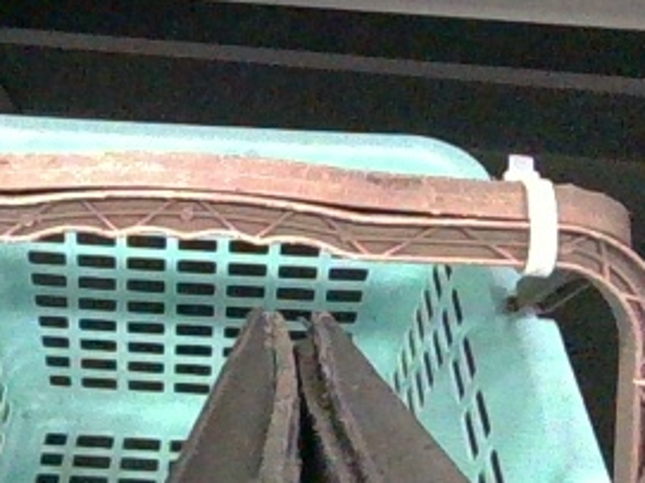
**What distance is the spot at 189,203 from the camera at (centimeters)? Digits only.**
26.8

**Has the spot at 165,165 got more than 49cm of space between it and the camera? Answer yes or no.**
No.

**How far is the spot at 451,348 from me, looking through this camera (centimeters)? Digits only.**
46.0

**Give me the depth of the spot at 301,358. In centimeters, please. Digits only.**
9.1

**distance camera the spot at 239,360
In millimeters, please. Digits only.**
90

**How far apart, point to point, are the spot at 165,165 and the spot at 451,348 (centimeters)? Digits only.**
22.8

